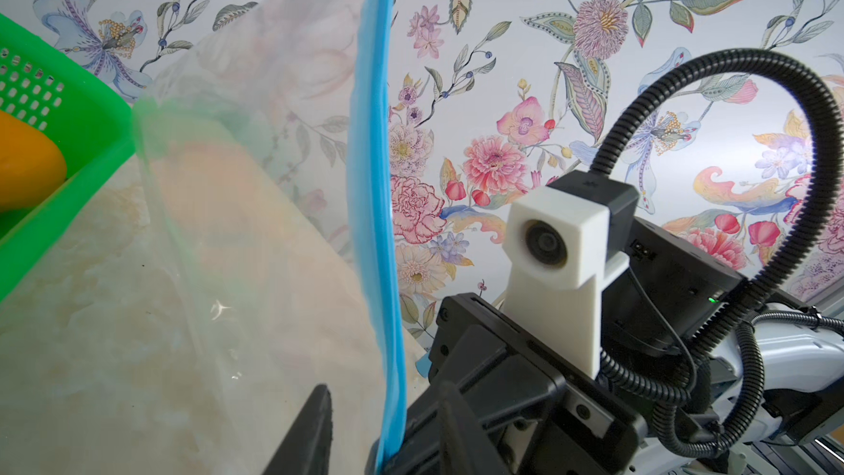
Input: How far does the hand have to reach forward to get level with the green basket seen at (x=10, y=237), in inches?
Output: Still 2.8 inches.
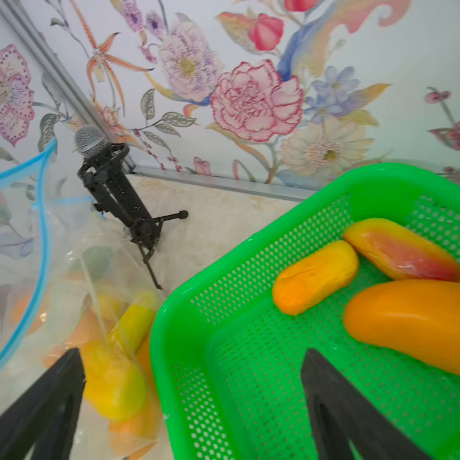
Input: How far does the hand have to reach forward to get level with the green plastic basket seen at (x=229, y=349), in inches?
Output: Still 7.2 inches.
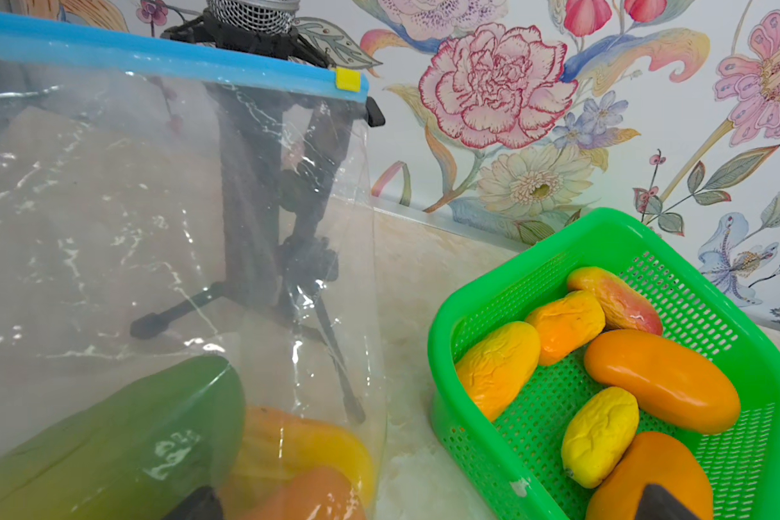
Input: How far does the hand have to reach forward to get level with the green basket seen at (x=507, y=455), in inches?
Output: Still 4.5 inches.
